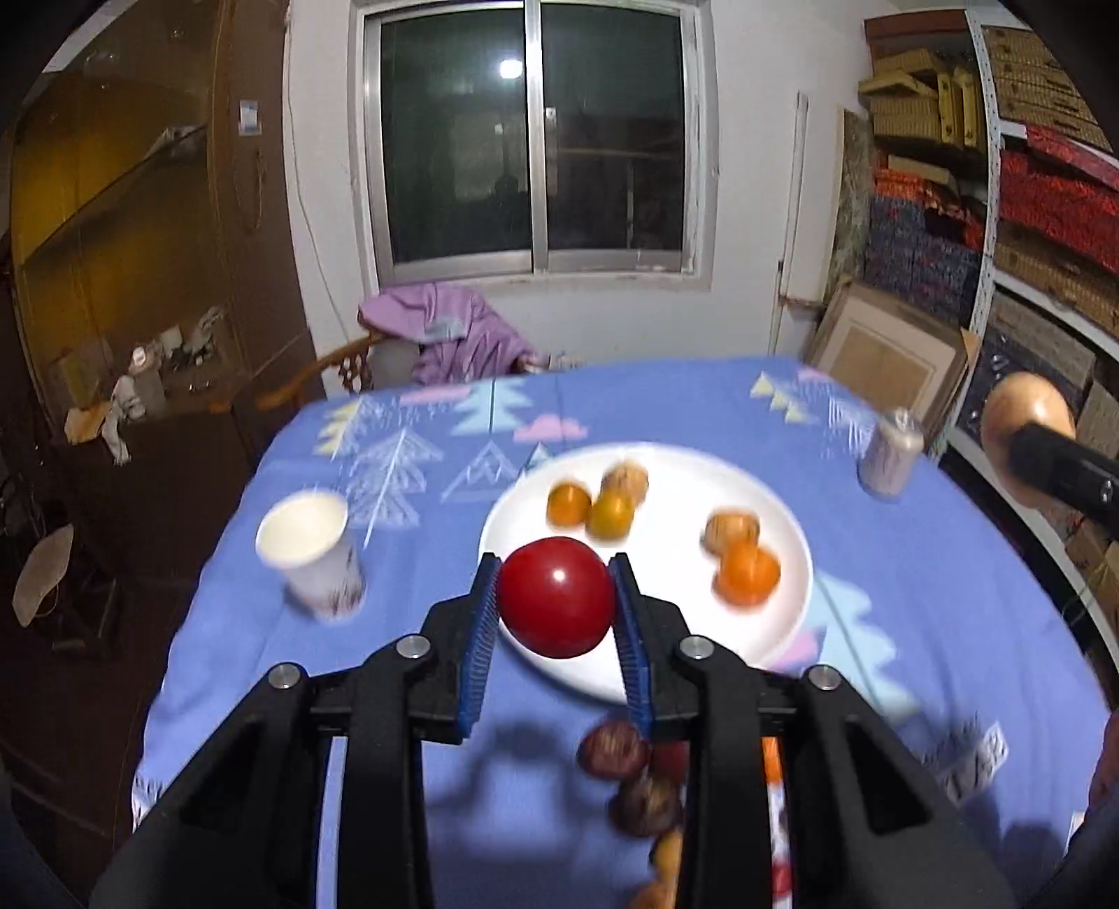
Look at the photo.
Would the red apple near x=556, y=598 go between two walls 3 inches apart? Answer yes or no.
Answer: Yes.
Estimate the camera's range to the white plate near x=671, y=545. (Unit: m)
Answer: Around 0.347 metres.
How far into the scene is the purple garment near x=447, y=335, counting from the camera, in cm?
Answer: Around 104.2 centimetres.
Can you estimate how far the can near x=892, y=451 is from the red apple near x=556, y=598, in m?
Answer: Around 0.446 metres.
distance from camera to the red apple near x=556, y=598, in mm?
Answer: Around 102 millimetres.
